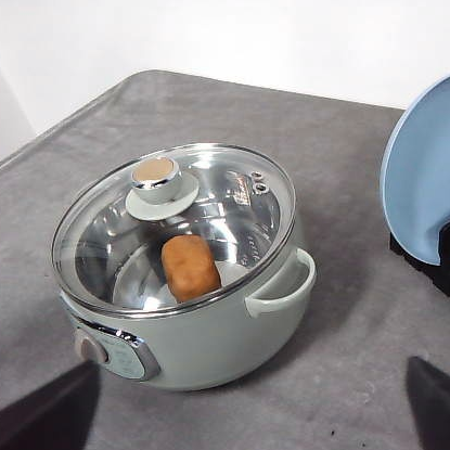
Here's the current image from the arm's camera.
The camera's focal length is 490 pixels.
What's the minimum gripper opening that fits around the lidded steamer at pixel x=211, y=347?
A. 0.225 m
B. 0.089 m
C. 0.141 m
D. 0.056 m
A.
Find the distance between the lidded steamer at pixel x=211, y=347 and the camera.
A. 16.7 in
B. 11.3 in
A.
